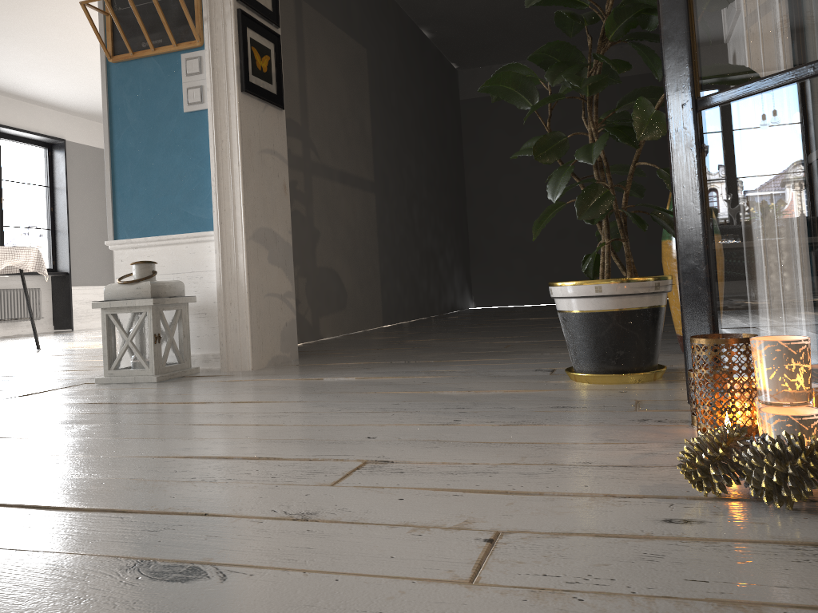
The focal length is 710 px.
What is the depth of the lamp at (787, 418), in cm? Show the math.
Edges: (758, 418), (817, 424)
True size ≈ 9.3 cm
Size in pixels = sqrt((817 - 758)^2 + (424 - 418)^2) = 59 px
Depth = focal length * true size / size in pixels = 710 * 9.3 / 59 = 111.9 cm
